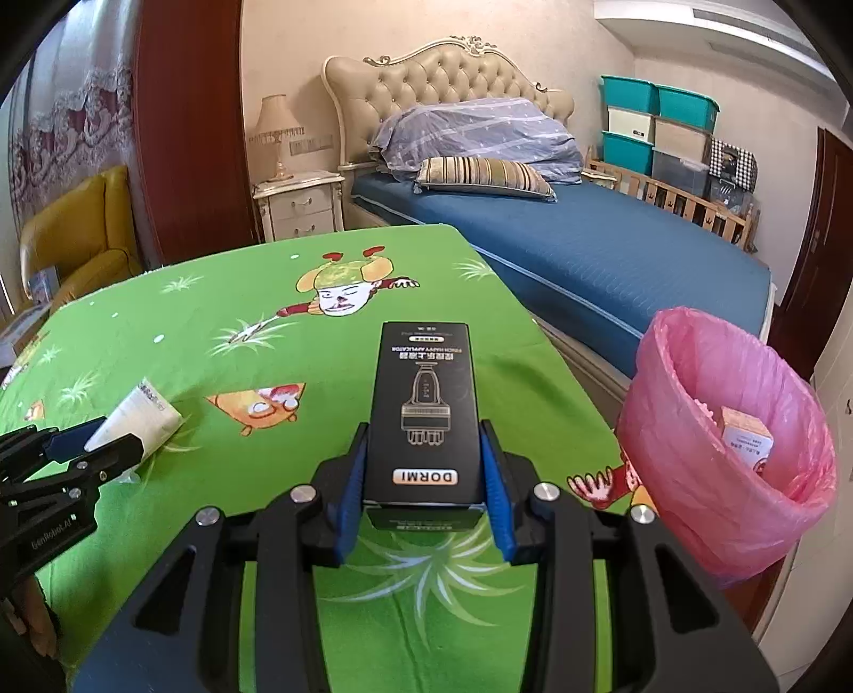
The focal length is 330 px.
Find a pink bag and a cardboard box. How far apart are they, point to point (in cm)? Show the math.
Pink bag: at (694, 349), depth ~ 25.2 cm
Cardboard box: at (421, 477), depth ~ 9.8 cm
Gap across the image ~ 27.7 cm
Depth gap = 25.2 - 9.8 = 15.4 cm
Total distance = sqrt(gap across the image**2 + depth gap**2) = sqrt(27.7**2 + 15.4**2) = 31.7 cm
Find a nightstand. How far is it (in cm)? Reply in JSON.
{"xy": [300, 205], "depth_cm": 144.0}
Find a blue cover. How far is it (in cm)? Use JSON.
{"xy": [593, 260], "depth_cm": 70.0}
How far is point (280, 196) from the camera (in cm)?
136.3
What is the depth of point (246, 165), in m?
0.605
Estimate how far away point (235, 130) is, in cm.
53.4
